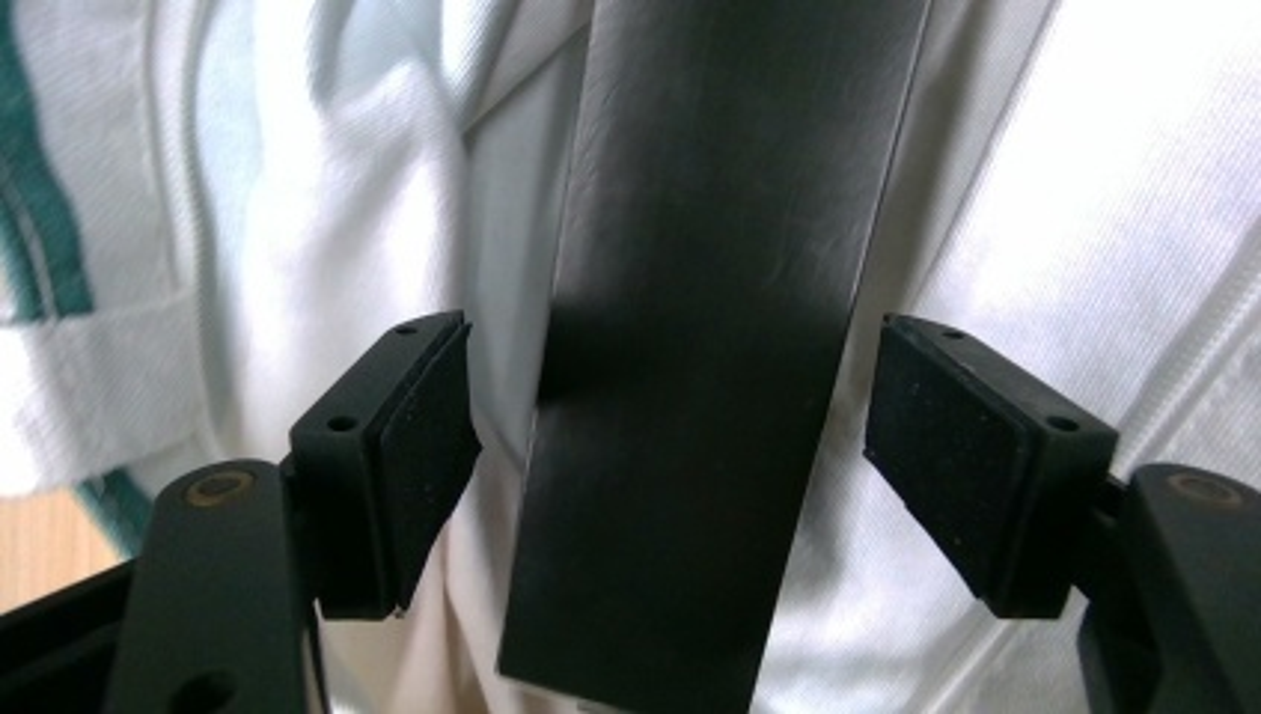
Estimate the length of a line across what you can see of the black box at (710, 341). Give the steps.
Physical size ≈ 4.8 cm
Opposite edges: (552, 307), (837, 369)
Size in the image = √((837 - 552)² + (369 - 307)²) = 292 px
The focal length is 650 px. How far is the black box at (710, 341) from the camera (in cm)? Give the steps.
Distance from the camera = focal length × physical size / size in the image = 650 × 4.8 / 292 = 10.7 cm
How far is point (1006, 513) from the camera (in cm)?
7.3
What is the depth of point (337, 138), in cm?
11.6
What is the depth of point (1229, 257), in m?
0.107
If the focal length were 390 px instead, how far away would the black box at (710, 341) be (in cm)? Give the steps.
Distance from the camera = focal length × physical size / size in the image = 390 × 4.8 / 292 = 6.4 cm
